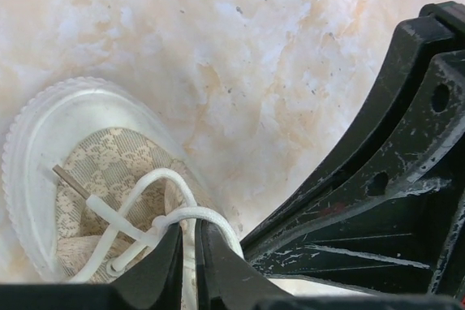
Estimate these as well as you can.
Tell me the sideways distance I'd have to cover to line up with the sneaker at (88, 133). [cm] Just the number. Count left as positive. 4.8
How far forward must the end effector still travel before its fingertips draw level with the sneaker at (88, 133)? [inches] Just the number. 1.5
